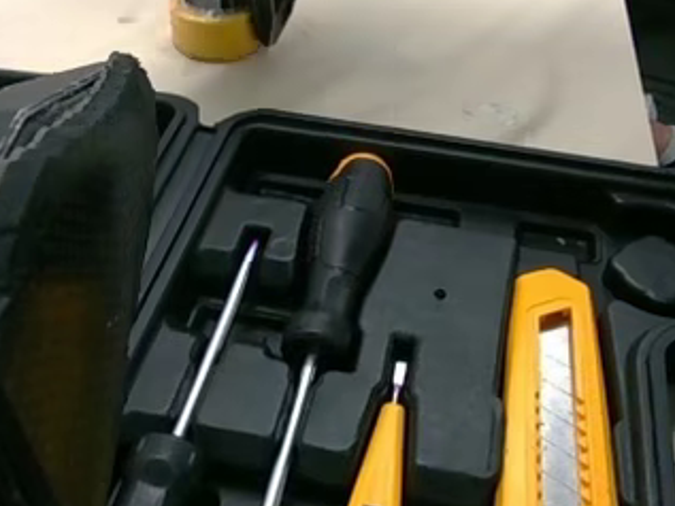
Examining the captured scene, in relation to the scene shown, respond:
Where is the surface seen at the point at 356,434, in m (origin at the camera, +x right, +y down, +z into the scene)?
(0.005, 0.046, 0.220)

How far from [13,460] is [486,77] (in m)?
0.336

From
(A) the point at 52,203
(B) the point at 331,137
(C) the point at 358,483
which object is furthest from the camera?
(B) the point at 331,137

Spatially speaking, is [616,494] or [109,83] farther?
[616,494]

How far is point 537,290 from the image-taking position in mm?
256

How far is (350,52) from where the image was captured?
0.382 meters

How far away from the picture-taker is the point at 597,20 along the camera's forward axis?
1.356 ft

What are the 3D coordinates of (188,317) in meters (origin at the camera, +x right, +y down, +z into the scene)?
(-0.044, 0.019, 0.254)

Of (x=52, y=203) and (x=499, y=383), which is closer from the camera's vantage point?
(x=52, y=203)

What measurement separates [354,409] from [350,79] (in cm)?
18.4

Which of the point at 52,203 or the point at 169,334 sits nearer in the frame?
the point at 52,203

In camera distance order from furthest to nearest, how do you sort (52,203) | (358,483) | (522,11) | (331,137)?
(522,11) → (331,137) → (358,483) → (52,203)

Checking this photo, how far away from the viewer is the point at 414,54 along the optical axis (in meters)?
0.383

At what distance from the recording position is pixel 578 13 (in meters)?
0.418

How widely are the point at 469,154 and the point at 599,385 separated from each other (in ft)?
0.309

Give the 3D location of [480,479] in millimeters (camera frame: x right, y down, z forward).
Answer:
(36, 56, 212)

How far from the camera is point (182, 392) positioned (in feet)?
0.737

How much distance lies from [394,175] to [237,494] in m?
0.124

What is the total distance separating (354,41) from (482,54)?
6.1 cm

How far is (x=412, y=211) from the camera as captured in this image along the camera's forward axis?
298 millimetres

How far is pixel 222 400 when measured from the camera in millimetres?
224

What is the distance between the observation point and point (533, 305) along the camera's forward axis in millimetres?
252

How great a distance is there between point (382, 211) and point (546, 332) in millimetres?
65
